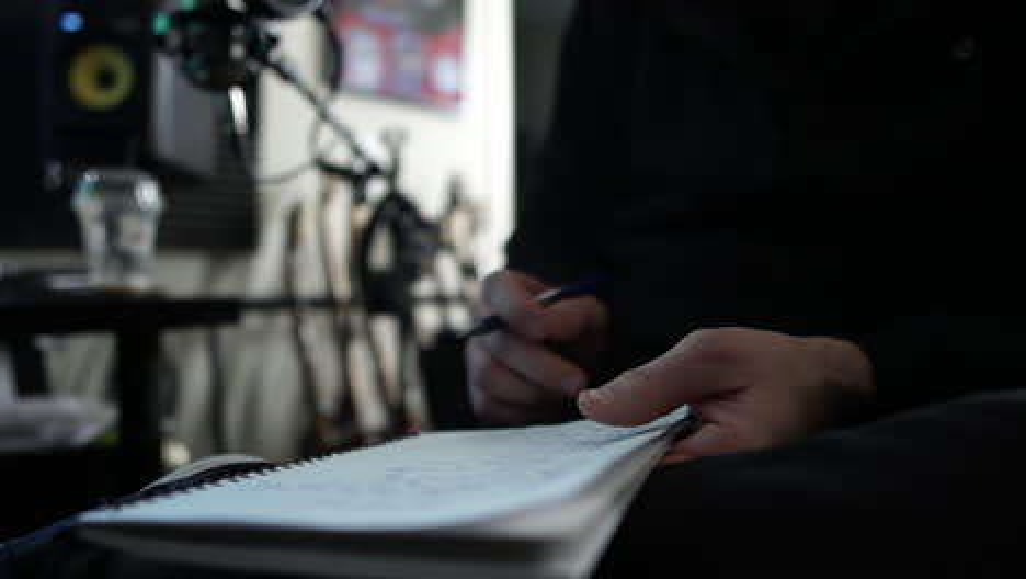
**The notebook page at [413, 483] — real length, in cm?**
roughly 26.6cm

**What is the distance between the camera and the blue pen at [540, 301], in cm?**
roughly 78.5cm

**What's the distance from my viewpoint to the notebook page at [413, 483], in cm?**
roughly 46.5cm

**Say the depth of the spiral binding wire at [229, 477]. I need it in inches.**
roughly 21.7in

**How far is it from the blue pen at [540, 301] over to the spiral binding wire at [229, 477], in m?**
roughly 0.303m

